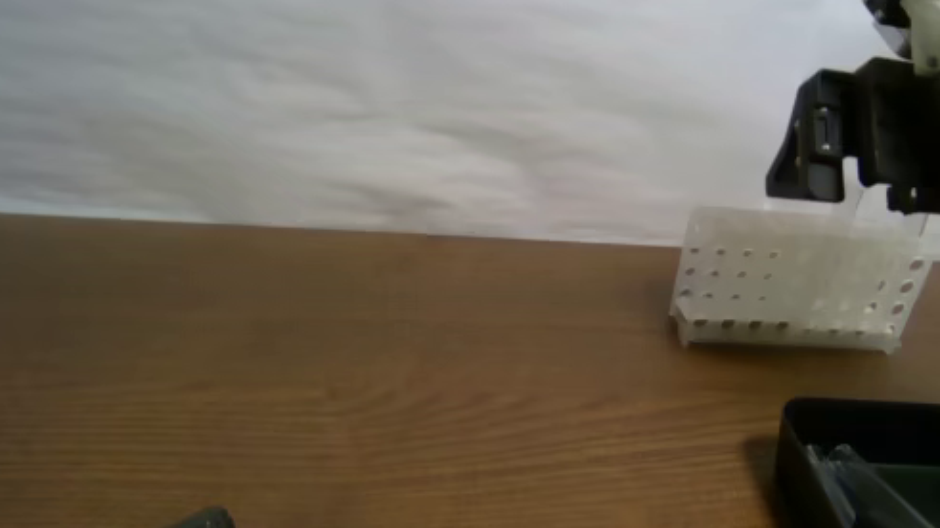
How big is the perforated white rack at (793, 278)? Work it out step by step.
Real size ≈ 18.6 cm
Edge pixels: (678, 269), (924, 278)
Size in pixels = √((924 − 678)² + (278 − 269)²) = 246 px
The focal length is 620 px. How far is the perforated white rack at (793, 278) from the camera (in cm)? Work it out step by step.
Depth = focal length × real size ÷ size in pixels = 620 × 18.6 ÷ 246 = 46.9 cm
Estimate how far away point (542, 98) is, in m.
0.568
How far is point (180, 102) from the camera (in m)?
0.561
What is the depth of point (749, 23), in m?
0.545
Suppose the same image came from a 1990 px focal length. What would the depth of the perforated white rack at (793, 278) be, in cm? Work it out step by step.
Depth = focal length × real size ÷ size in pixels = 1990 × 18.6 ÷ 246 = 150.5 cm
